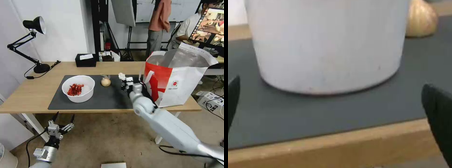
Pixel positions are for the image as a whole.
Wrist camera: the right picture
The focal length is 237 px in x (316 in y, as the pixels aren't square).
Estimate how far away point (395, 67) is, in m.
0.301
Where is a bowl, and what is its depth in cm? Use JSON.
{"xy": [327, 33], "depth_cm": 24.1}
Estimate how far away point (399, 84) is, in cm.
28.4
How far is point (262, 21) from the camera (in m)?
0.259
